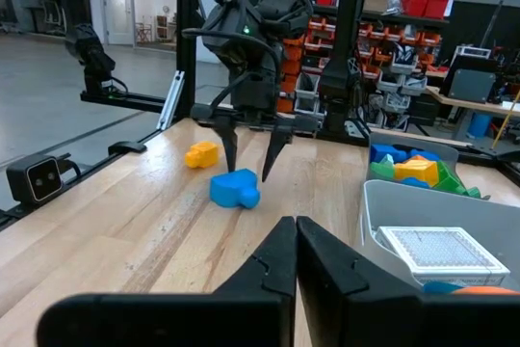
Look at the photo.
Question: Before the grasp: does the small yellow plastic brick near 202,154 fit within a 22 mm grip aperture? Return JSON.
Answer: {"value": false}

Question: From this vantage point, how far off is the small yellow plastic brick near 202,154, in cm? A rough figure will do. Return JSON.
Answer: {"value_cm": 52}

